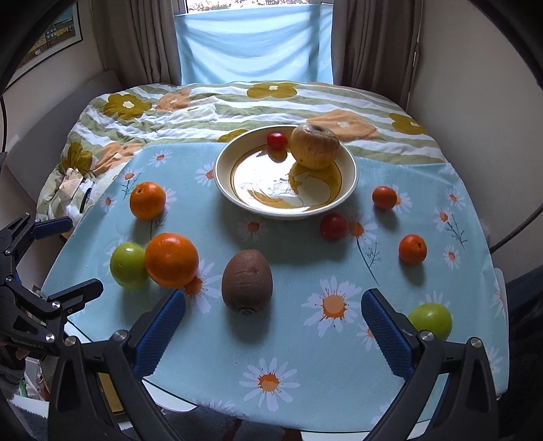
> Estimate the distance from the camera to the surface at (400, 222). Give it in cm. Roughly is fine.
25
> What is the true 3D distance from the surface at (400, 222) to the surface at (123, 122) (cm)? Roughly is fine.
125
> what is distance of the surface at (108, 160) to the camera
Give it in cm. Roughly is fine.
67
